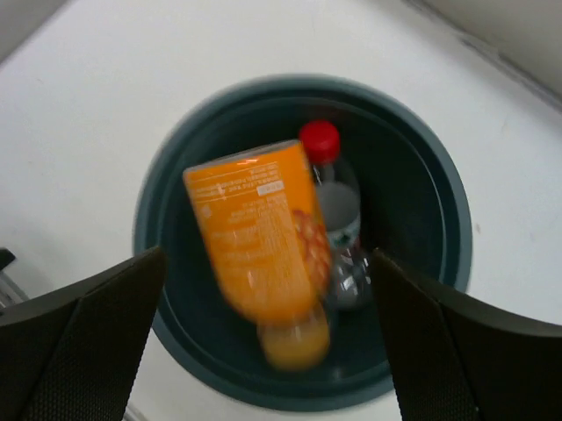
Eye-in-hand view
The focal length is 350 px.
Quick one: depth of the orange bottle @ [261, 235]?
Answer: 0.200 metres
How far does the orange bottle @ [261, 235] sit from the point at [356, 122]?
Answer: 0.115 metres
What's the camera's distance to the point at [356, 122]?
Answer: 0.251 metres
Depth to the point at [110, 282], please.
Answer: 0.103 metres
